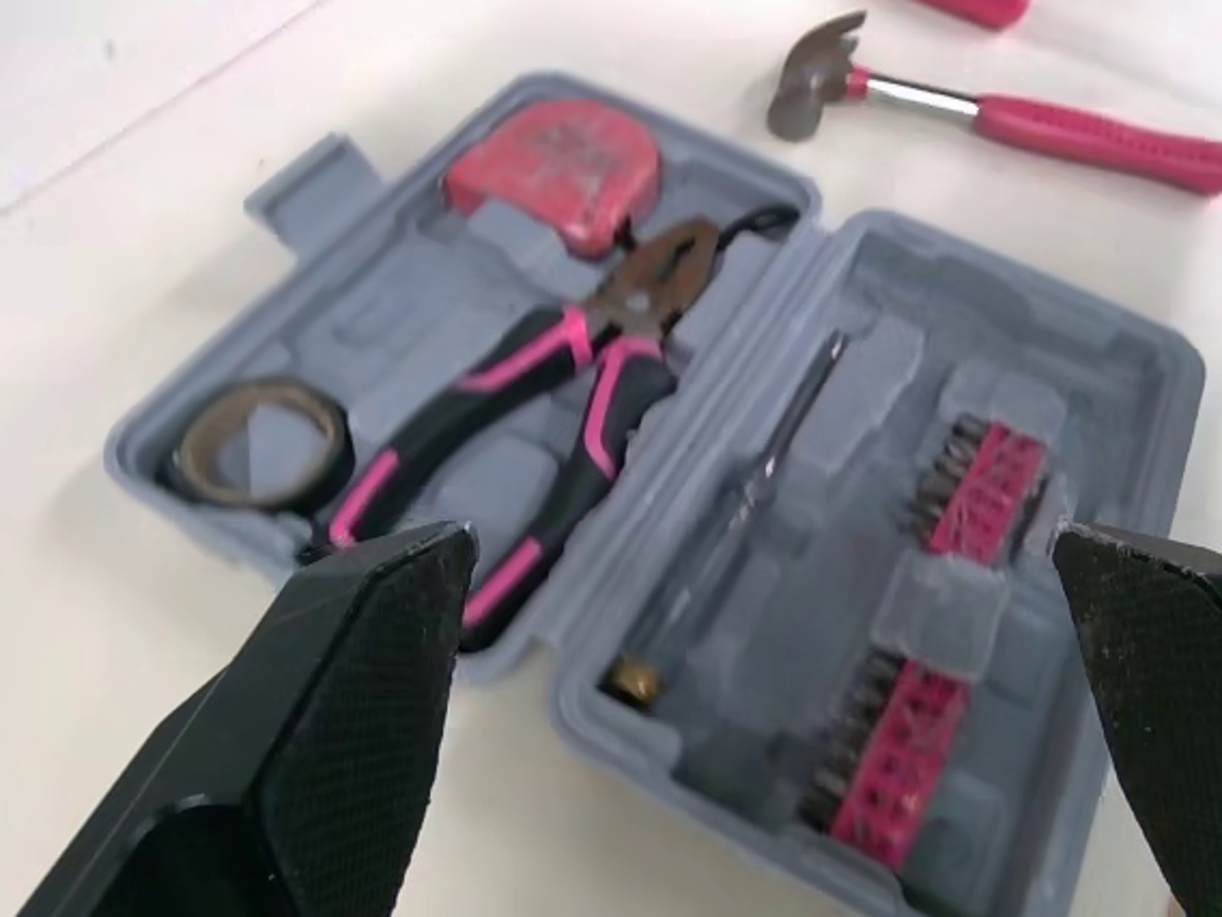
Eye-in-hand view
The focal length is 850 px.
1. How wide is the tape roll from the gripper's point of view, in m?
0.044 meters
